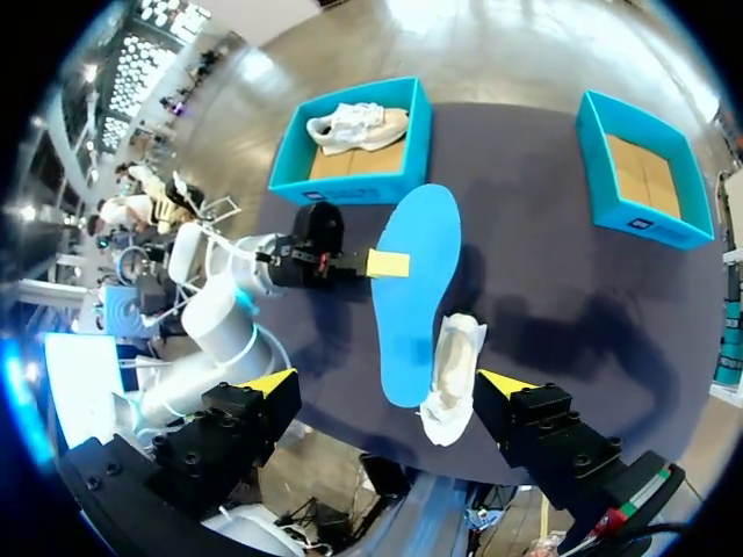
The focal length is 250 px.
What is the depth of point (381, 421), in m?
0.54
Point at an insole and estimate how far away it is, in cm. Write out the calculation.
Position in the image: (424, 225)
Edges: (372, 285), (439, 300)
Size in the image = √((439 − 372)² + (300 − 285)²) = 69 px
True size ≈ 7.1 cm
Distance from the camera = focal length × true size / size in the image = 250 × 7.1 / 69 = 25.7 cm
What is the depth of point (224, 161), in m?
2.37
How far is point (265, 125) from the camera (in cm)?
211.1
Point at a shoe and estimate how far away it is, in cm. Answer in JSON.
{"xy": [367, 127], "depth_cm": 51.9}
